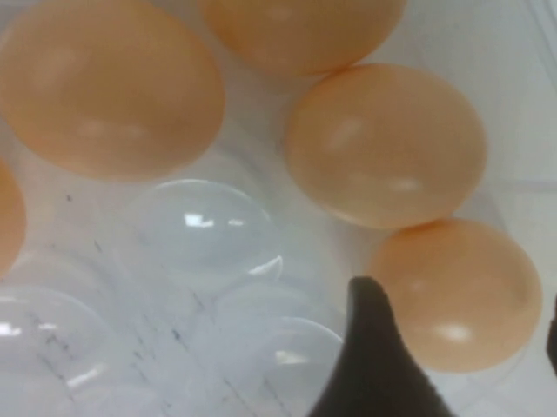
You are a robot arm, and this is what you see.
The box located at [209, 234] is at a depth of 16 cm.
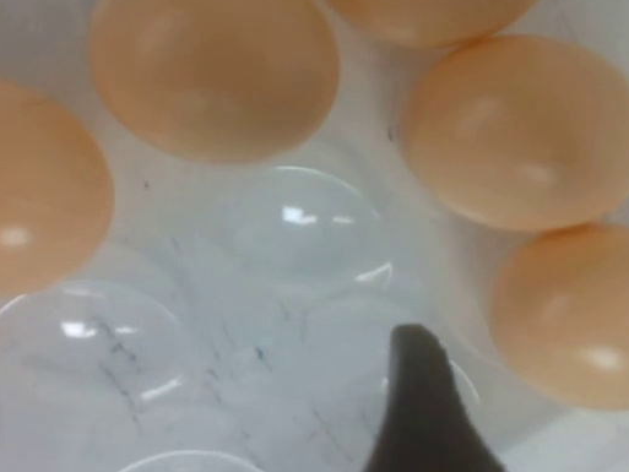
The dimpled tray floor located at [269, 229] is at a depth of 18 cm.
